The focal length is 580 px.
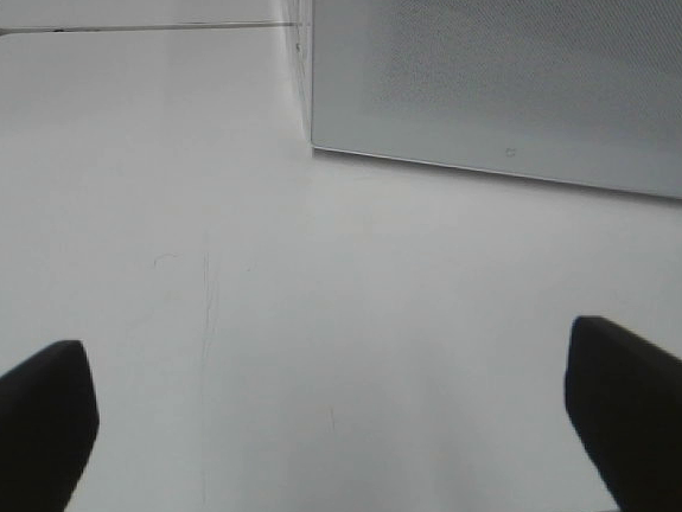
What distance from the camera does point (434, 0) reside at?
16.08 inches

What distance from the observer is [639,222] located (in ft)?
1.69

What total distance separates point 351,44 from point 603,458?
380 millimetres

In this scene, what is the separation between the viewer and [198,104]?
59.4 cm

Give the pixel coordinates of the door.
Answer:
(512, 64)

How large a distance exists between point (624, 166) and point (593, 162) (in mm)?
25

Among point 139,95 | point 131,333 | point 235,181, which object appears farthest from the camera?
point 139,95

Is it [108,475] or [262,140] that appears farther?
[262,140]

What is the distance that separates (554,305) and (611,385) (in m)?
0.37

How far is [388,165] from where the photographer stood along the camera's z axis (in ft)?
1.79

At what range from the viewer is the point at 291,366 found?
1.351 feet

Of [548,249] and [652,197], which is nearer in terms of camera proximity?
[548,249]

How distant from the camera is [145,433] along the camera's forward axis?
0.38 metres

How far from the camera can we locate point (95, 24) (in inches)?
26.75

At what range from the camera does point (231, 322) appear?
0.43 metres

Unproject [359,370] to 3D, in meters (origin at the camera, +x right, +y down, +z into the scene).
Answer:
(0.013, 0.080, 0.413)

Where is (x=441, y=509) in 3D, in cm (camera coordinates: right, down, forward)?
(6.0, 15.0, 35.9)

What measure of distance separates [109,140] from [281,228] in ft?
0.66
